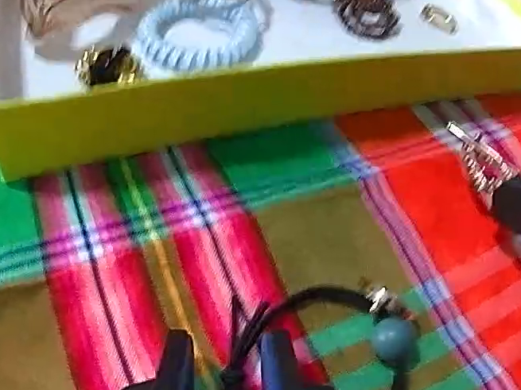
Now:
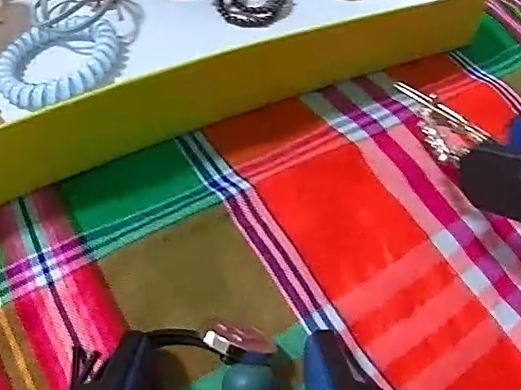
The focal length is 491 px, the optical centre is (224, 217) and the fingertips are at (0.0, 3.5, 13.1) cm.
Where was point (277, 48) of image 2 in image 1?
[395, 62]
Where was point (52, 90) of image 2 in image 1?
[199, 59]
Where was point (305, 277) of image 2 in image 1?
[422, 252]
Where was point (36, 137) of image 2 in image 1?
[185, 97]
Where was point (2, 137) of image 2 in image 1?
[155, 90]
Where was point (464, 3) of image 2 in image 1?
out of view
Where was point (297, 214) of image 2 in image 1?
[414, 201]
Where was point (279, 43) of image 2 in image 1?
[397, 58]
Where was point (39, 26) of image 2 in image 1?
out of view
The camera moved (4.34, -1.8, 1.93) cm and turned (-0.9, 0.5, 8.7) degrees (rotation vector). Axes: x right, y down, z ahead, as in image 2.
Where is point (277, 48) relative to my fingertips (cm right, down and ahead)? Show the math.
Same point in image 1: (395, 62)
Lens distortion: too large to triangulate
Depth by eye: about 15.6 cm
Right of the camera: about 1.8 cm
Down from the camera: about -5.6 cm
Offset = (right, down, depth) - fingertips = (1.8, -5.6, 15.6) - (0.0, 3.5, 13.1) = (1.8, -9.1, 2.5) cm
Is that point where the fingertips would close? no
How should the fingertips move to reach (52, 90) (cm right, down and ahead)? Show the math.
Same point in image 1: (199, 59)
Lens distortion: too large to triangulate
Depth by eye: about 17.1 cm
Right of the camera: about -6.5 cm
Down from the camera: about -4.8 cm
Offset = (right, down, depth) - fingertips = (-6.5, -4.8, 17.1) - (0.0, 3.5, 13.1) = (-6.5, -8.3, 4.0) cm
Is that point where the fingertips would close? no
